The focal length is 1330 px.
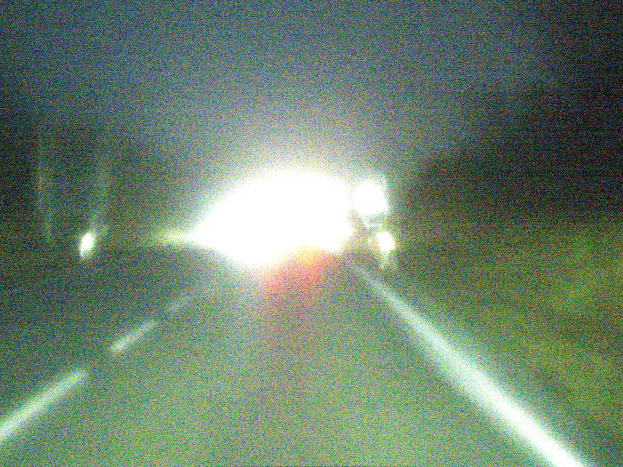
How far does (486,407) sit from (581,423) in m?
0.84

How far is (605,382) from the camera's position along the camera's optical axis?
41.2ft

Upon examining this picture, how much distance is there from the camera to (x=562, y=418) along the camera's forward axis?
9.90 m

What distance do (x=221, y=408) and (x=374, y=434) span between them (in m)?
1.63

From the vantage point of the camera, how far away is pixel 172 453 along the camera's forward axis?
8525 millimetres

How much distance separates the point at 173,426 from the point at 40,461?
4.22ft

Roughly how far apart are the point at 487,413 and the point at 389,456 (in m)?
2.22

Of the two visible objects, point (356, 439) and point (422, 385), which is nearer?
point (356, 439)

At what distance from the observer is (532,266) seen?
34211 millimetres

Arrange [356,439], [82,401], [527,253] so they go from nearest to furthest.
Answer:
[356,439] → [82,401] → [527,253]

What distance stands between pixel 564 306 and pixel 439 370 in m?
12.7

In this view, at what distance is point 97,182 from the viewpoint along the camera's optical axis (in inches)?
2042

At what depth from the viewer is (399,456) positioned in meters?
8.53

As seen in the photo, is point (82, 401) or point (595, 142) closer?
point (82, 401)

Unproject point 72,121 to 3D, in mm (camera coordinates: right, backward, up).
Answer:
(-9279, -51796, 4331)

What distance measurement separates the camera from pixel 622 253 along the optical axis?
89.1 ft

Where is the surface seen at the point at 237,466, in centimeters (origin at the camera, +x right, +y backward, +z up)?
(-45, -807, -140)

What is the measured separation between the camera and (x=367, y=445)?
8749mm

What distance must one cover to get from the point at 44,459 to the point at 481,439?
2.97 m

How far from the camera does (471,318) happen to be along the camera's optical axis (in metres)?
20.3

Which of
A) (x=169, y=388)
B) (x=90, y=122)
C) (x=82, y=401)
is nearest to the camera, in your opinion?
(x=82, y=401)

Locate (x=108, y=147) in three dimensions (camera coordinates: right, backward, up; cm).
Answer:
(-791, -5189, 331)

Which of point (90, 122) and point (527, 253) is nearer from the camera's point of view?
point (527, 253)
